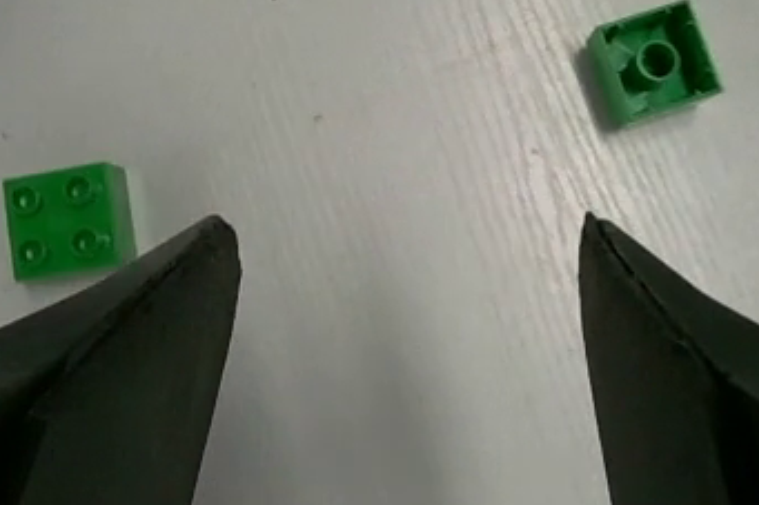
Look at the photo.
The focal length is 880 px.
the small green brick near 70,216 grasp width (inches): 1.4
lens-to-small green brick near 70,216 distance (inches): 10.3
